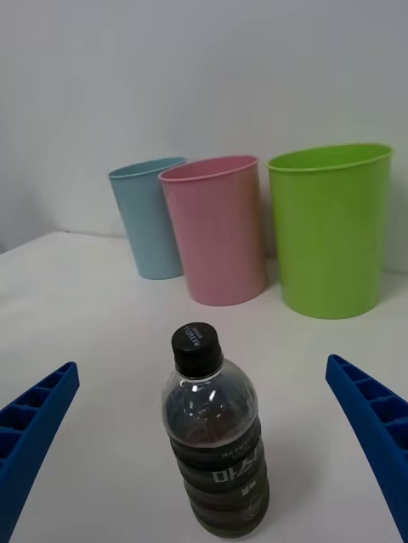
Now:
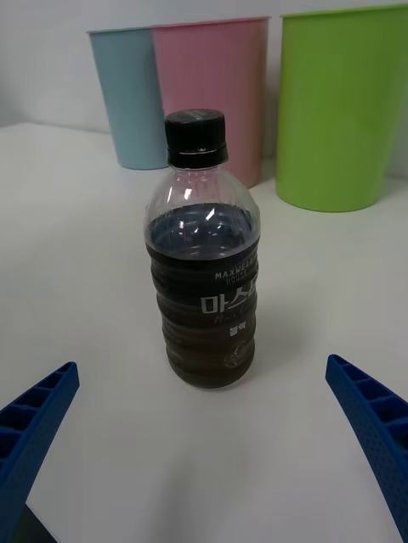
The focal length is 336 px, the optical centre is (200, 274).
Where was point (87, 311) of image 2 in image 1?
[117, 449]
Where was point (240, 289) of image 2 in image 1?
[245, 460]
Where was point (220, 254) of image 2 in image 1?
[224, 441]
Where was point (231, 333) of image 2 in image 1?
[243, 493]
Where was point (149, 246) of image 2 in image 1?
[166, 429]
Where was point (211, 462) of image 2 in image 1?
out of view
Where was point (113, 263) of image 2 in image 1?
[138, 391]
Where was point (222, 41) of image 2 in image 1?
[219, 188]
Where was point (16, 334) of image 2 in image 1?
[55, 478]
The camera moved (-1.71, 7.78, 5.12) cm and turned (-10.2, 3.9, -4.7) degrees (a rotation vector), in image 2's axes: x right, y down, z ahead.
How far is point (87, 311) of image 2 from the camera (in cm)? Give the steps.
Same point in image 1: (117, 449)
Lens distortion: small
Without the rotation = (117, 449) rotated by (10.2, -3.9, 4.7) degrees = (88, 374)
Parallax in y = 374 - 311 = 63 px
Pixels from centre = 374 - 274 = 100 px
Depth = (focal length * move down - pixels from centre * move ahead) / parallax = (336 * 7.78 - 100 * 5.12) / 63 = (2614.08 - 512) / 63 = 2102.08 / 63 = 33.4 cm
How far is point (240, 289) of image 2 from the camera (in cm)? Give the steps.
Same point in image 1: (245, 460)
Lens distortion: small
Without the rotation = (245, 460) rotated by (10.2, -3.9, 4.7) degrees = (208, 389)
Parallax in y = 389 - 289 = 100 px
Pixels from centre = 389 - 274 = 115 px
Depth = (focal length * move down - pixels from centre * move ahead) / parallax = (336 * 7.78 - 115 * 5.12) / 100 = (2614.08 - 588.8) / 100 = 2025.28 / 100 = 20.3 cm
